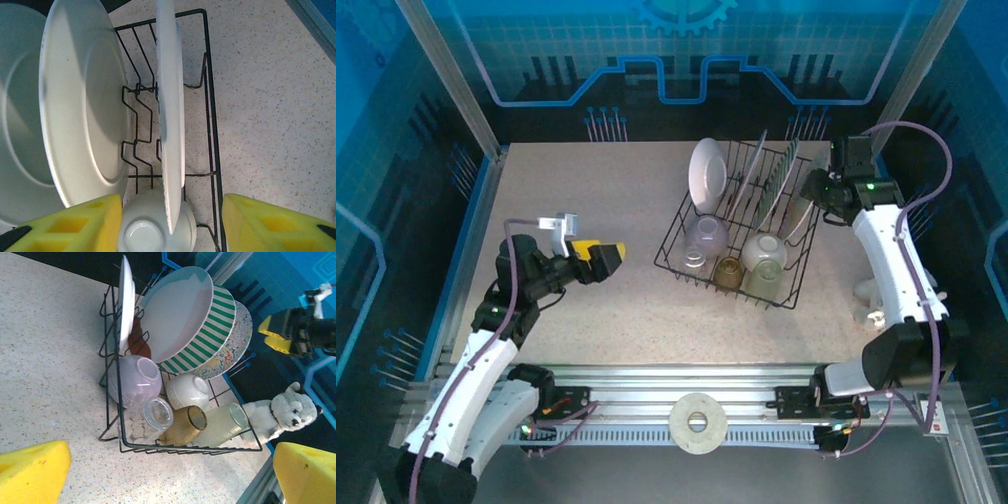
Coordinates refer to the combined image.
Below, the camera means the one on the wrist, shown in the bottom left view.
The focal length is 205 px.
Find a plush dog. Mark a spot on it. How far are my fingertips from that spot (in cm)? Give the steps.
Where the fingertips would meet: at (170, 452), depth ≈ 9.3 cm
Plush dog: at (283, 412), depth ≈ 56.2 cm
Forward = object depth − fingertip depth = 56.2 − 9.3 = 46.9 cm
Right of the fingertips ≈ 32.0 cm
Down from the fingertips ≈ 6.2 cm
Total distance = √(forward² + right² + down²) = √(46.9² + 32.0² + 6.2²) = 57.1 cm
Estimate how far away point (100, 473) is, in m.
0.312
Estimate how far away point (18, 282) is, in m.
0.418
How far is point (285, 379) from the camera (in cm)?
73.0
